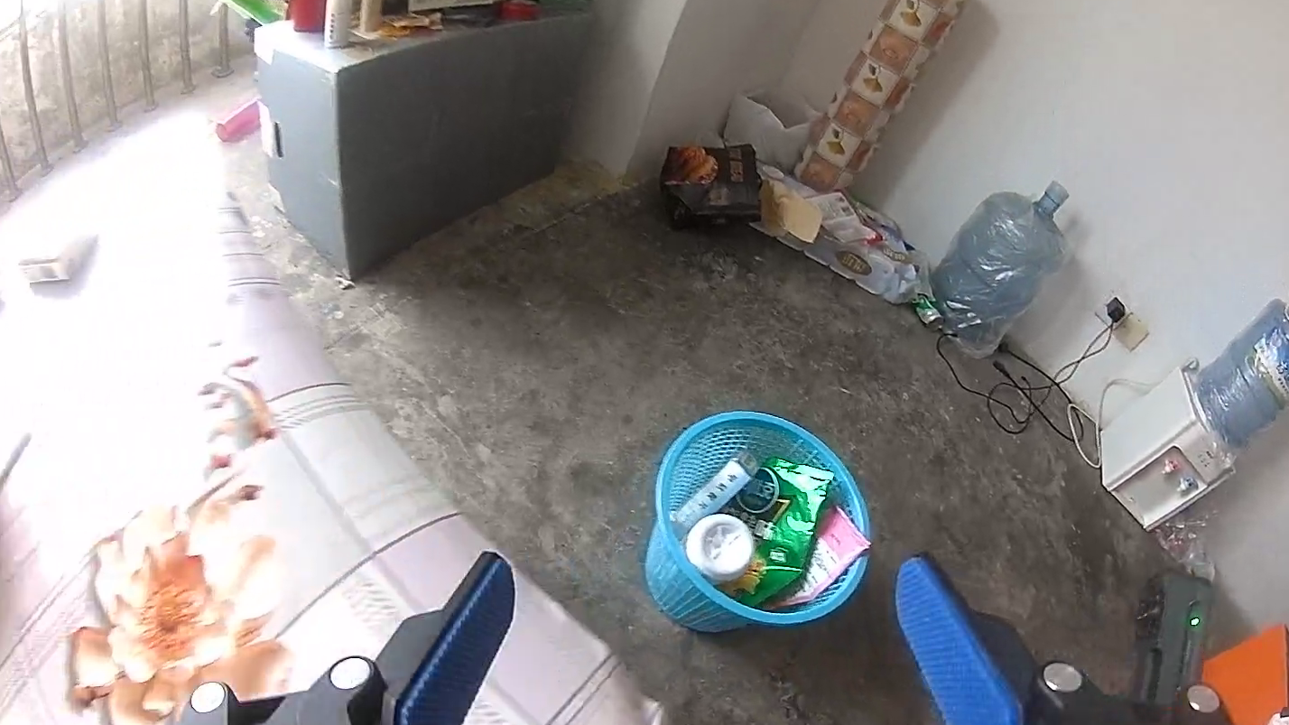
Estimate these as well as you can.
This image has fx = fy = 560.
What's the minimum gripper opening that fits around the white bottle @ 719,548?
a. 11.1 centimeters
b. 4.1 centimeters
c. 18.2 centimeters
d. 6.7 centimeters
d. 6.7 centimeters
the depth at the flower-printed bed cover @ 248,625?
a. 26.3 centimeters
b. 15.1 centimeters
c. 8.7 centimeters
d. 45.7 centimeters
b. 15.1 centimeters
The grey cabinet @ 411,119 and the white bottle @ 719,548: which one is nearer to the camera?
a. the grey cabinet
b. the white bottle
b. the white bottle
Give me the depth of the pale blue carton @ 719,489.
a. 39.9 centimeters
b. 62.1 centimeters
b. 62.1 centimeters
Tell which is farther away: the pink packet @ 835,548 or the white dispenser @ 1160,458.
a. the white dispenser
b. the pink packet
a. the white dispenser
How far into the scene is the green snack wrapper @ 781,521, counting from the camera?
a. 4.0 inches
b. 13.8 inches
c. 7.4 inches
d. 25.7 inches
d. 25.7 inches
